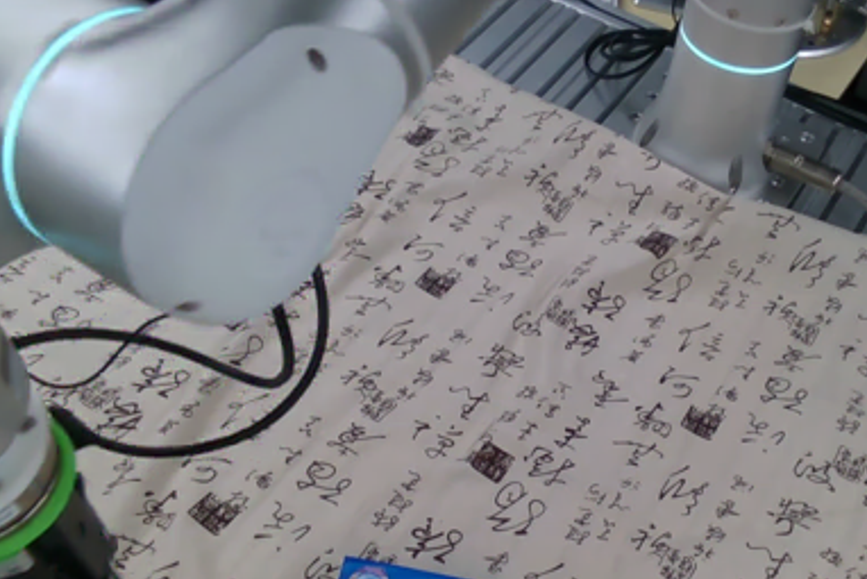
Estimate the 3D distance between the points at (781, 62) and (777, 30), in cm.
4.7
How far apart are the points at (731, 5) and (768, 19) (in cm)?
3.7
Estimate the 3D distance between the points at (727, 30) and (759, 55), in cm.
4.2
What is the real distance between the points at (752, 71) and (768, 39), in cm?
3.7
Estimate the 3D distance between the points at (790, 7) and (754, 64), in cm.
6.6
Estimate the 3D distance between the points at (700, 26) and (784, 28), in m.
0.08
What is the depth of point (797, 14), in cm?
98.0
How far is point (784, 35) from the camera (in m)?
0.99
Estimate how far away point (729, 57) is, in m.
1.01
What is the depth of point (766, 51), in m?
1.00
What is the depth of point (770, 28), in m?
0.98
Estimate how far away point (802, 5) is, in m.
0.97
